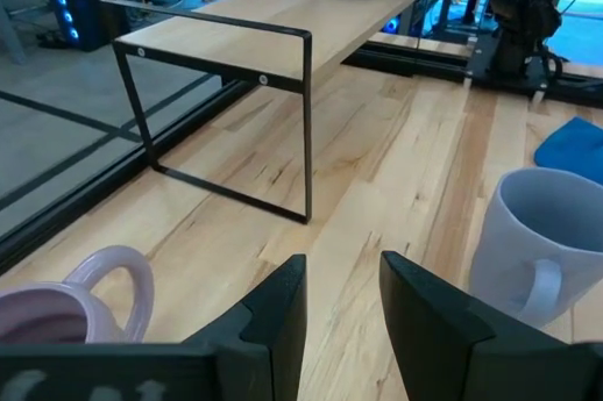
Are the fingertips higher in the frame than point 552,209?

no

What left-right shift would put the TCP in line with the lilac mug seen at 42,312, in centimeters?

left 14.8 centimeters

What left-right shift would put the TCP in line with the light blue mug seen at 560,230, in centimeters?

right 18.9 centimeters

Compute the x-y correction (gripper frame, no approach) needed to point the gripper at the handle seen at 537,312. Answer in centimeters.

right 13.0 centimeters and down 8.4 centimeters

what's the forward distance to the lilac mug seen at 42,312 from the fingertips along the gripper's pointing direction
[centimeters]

6.6 centimeters

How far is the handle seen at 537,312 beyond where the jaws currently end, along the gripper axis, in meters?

0.095 meters

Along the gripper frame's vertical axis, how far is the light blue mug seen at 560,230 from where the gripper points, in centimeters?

down 6.5 centimeters

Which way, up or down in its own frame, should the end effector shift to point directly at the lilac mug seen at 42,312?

down

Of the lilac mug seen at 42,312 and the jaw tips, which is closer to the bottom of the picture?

the lilac mug seen at 42,312

